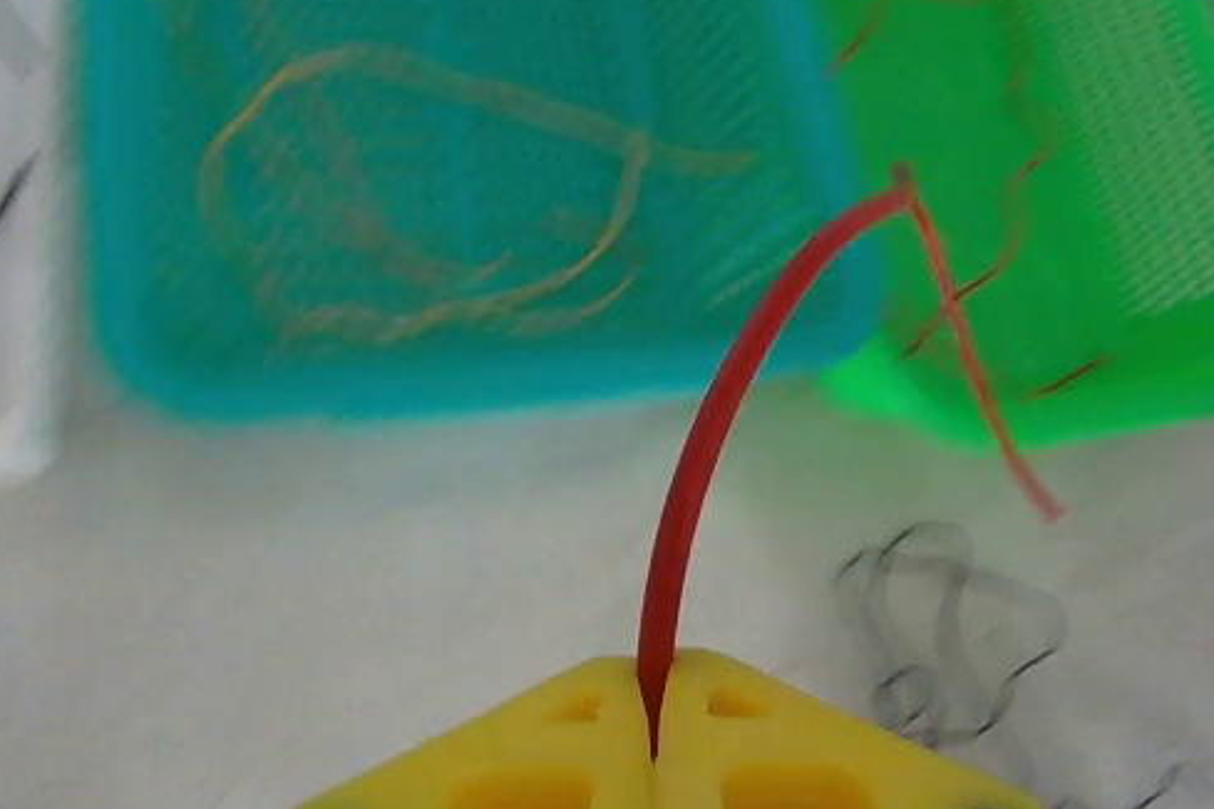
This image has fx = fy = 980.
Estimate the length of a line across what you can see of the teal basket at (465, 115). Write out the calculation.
Actual span ≈ 25.8 cm
Edge pixels: (85, 83), (820, 70)
Apparent span = √((820 - 85)² + (83 - 70)²) = 735 px
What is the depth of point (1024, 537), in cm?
48.2
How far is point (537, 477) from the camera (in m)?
0.41
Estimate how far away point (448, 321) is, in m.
0.41
